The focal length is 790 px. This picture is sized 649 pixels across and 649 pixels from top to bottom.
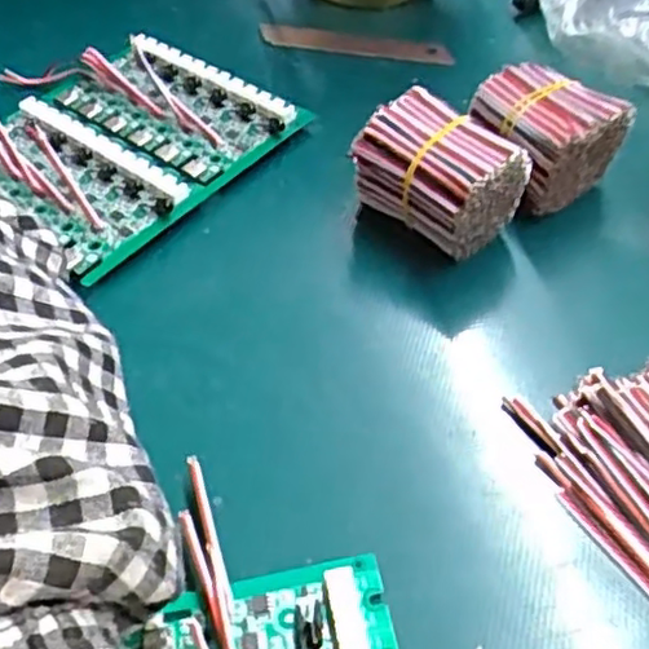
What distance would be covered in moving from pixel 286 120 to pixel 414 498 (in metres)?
0.17

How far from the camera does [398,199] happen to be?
0.28 metres

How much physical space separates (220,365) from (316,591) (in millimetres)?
90

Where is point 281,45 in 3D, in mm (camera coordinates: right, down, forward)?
(-21, -134, 385)

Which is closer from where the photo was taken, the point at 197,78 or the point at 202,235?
the point at 202,235

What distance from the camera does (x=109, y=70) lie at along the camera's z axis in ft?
1.17

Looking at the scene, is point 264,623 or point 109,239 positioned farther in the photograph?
point 109,239

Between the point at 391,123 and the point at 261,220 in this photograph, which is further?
the point at 261,220

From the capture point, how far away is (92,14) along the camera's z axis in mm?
466

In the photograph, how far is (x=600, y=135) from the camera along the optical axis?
279 mm

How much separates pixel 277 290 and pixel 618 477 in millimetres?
135

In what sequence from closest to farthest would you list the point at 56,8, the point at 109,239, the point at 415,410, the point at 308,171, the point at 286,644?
the point at 286,644 → the point at 415,410 → the point at 109,239 → the point at 308,171 → the point at 56,8

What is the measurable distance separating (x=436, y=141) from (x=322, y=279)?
0.213ft

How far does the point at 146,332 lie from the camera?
282mm

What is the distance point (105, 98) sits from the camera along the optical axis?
35.0 cm

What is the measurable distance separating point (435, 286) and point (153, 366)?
10.7cm

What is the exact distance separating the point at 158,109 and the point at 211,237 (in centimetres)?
7.2

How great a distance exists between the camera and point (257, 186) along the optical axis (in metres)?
0.33

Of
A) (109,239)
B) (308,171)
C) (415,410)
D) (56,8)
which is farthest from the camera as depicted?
(56,8)

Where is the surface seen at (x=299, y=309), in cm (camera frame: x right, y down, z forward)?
(-0.9, -0.5, 28.5)

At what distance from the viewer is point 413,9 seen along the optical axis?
401mm

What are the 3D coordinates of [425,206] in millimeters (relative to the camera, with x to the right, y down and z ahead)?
(35, -41, 273)

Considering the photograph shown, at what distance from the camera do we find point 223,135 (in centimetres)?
33.1
